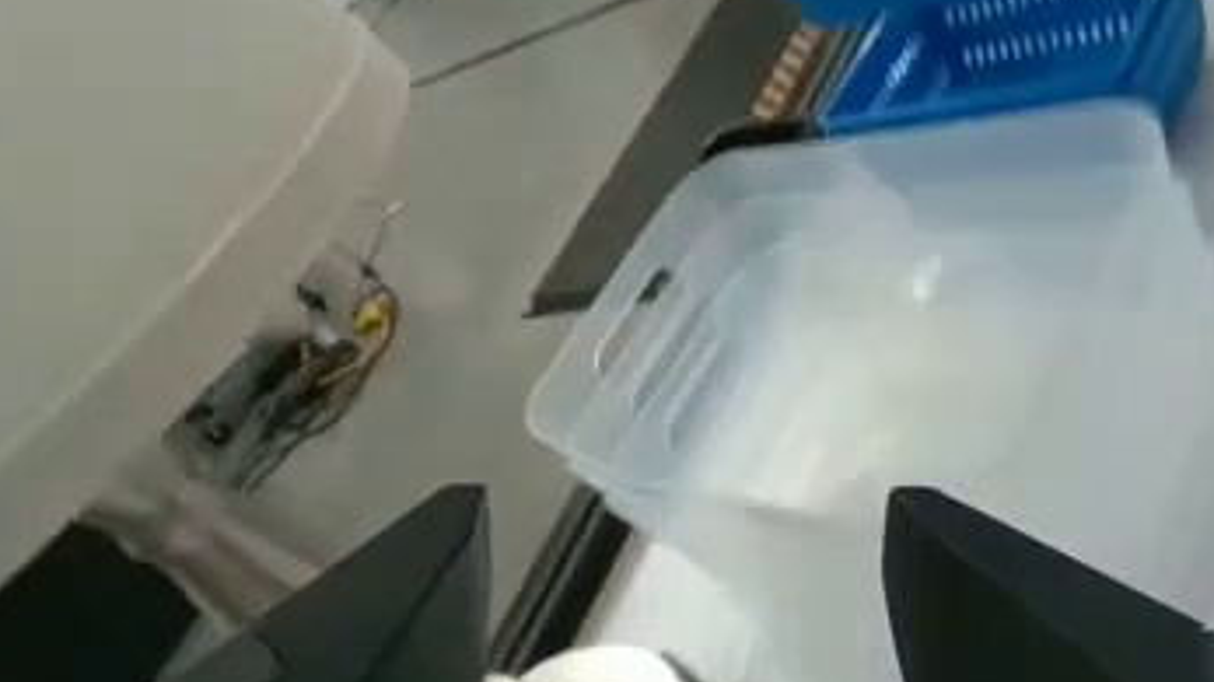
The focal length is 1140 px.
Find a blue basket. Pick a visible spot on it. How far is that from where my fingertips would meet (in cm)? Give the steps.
Where the fingertips would meet: at (692, 534), depth ≈ 11.0 cm
Blue basket: at (1079, 33), depth ≈ 55.9 cm
Forward = object depth − fingertip depth = 55.9 − 11.0 = 44.9 cm
Right of the fingertips ≈ 23.4 cm
Down from the fingertips ≈ -16.9 cm
Straight-line distance = √(forward² + right² + down²) = √(44.9² + 23.4² + (-16.9)²) = 53.4 cm
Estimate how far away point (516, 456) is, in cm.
228.9
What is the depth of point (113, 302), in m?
0.194
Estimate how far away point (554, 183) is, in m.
3.136
